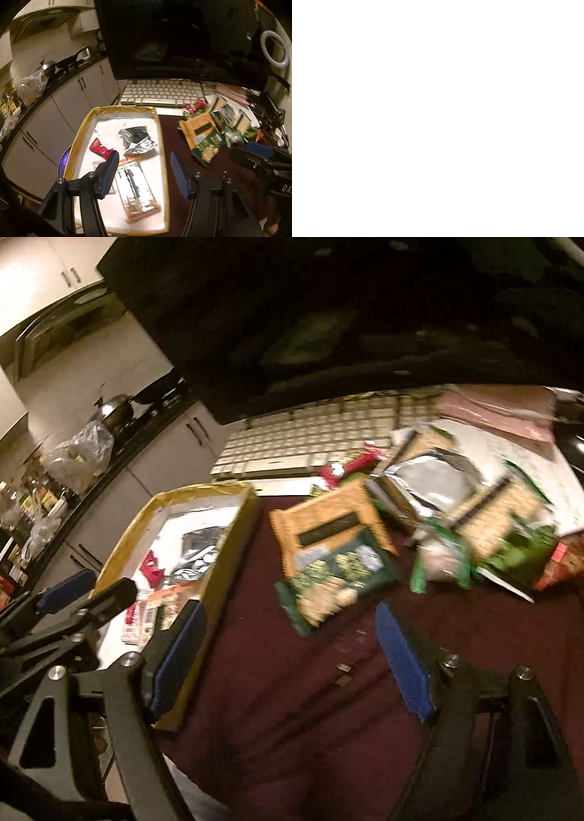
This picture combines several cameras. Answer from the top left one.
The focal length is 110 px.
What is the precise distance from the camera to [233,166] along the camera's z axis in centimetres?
18.2

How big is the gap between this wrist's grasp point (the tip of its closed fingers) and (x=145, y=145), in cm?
10.0

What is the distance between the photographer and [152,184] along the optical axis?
0.620 ft

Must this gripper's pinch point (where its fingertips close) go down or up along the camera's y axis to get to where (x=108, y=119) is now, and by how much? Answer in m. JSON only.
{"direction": "up", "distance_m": 0.045}

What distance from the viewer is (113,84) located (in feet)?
5.208

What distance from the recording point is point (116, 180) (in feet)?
0.591

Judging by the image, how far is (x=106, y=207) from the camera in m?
0.158

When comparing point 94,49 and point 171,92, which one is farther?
point 94,49

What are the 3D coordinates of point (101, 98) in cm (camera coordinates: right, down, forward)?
(-56.1, -31.3, 136.1)

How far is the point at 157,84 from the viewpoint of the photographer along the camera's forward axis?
38.7cm

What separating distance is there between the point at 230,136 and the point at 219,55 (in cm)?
28.2

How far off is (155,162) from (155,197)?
0.242 feet

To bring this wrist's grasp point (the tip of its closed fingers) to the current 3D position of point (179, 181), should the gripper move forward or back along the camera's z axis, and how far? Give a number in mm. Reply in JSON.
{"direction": "back", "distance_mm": 49}

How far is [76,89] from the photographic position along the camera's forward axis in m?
0.928

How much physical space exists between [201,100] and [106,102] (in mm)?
1368

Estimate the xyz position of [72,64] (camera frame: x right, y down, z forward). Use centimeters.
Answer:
(-90.0, -72.5, 104.5)

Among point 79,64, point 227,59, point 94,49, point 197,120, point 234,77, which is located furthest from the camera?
point 94,49

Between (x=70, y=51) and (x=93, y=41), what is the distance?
22.82 inches

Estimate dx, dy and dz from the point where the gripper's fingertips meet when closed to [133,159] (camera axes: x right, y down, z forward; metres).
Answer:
(-0.024, 0.038, 0.084)

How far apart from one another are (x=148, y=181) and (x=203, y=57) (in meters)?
0.409

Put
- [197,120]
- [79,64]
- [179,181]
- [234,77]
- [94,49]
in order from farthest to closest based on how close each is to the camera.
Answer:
[94,49] > [79,64] > [234,77] > [197,120] > [179,181]

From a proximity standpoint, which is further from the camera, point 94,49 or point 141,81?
point 94,49

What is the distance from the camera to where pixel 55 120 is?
2.377 feet

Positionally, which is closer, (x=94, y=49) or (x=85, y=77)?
(x=85, y=77)

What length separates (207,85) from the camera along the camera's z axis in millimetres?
362

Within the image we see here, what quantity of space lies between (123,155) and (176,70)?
339 mm

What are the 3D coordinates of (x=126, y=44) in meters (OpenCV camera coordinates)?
(-0.063, -0.271, 0.317)
